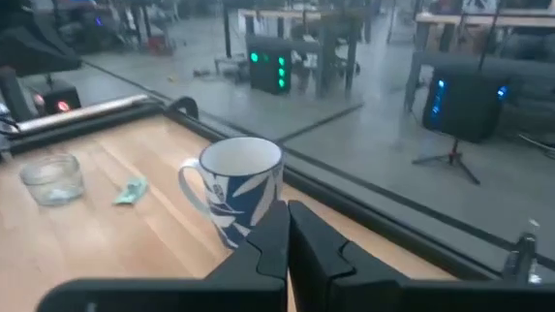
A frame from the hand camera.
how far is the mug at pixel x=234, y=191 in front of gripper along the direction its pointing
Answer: The mug at pixel x=234, y=191 is 17 cm ahead.
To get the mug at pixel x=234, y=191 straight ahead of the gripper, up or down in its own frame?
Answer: The gripper should go down.
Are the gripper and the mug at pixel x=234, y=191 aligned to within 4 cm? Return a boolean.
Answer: false
